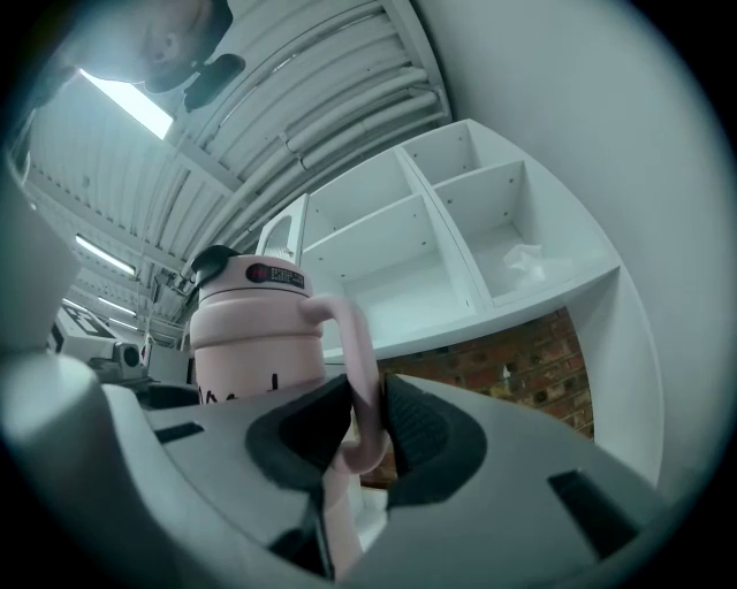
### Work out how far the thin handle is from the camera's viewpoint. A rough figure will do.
About 10 centimetres.

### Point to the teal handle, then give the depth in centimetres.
This image doesn't seem to have a teal handle in it.

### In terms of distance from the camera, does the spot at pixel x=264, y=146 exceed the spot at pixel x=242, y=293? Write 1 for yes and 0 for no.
1

